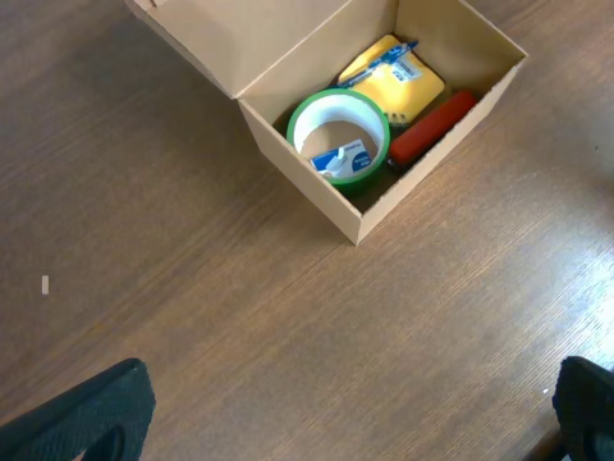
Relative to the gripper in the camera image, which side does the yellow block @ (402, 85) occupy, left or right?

Right

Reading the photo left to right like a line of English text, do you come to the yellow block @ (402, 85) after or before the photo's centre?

After

